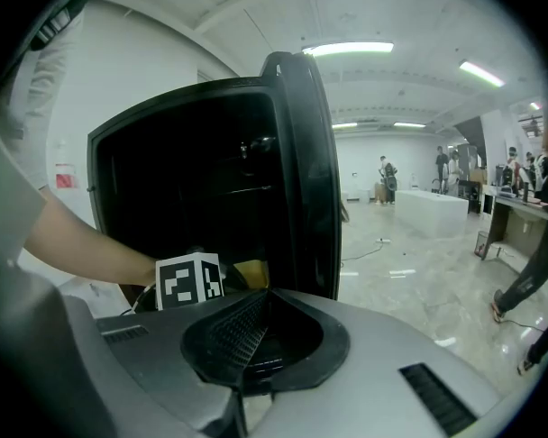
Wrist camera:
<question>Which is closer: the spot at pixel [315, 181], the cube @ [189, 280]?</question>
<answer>The cube @ [189, 280] is closer to the camera.</answer>
